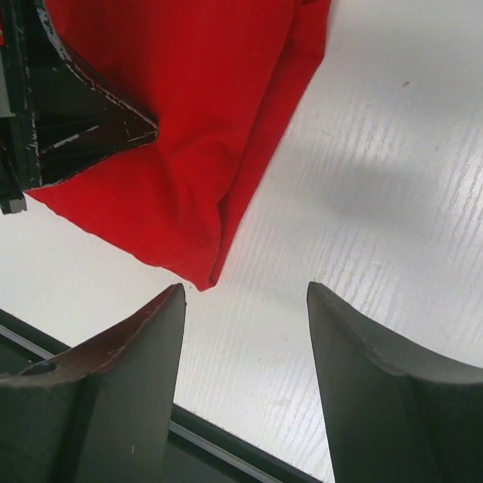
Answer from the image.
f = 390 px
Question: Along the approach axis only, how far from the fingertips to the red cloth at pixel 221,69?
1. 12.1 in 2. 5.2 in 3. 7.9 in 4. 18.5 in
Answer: 2

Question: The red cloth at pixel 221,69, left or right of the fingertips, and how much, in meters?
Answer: Left: 0.014 m.

